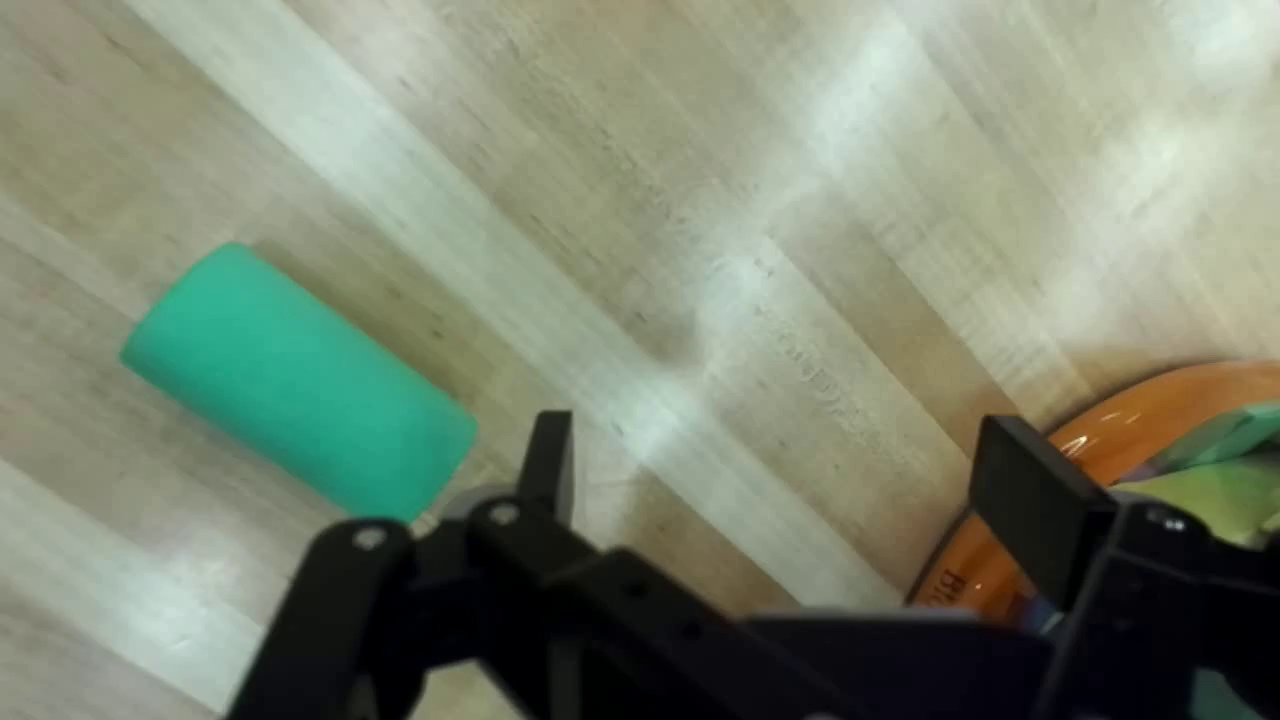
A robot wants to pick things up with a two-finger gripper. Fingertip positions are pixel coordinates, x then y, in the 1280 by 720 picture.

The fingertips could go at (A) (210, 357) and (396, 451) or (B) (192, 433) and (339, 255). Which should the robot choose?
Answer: B

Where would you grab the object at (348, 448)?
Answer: [[250, 471], [395, 296]]

